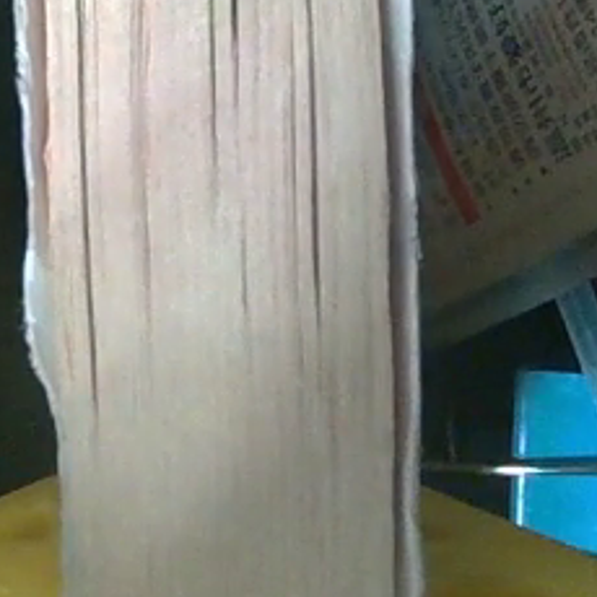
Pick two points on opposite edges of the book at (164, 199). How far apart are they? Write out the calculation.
Actual span ≈ 2.2 cm
Edges: (32, 199), (411, 199)
Span in pixels = 411 − 32 = 379 px
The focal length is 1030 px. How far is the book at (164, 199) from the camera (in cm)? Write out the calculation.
Distance from the camera = focal length × actual span ÷ span in pixels = 1030 × 2.2 ÷ 379 = 6.0 cm
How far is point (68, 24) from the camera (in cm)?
6.1
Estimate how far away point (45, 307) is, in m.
0.06
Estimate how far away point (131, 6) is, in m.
0.06
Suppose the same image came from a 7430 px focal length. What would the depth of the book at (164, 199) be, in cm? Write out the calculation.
Distance from the camera = focal length × actual span ÷ span in pixels = 7430 × 2.2 ÷ 379 = 43.1 cm
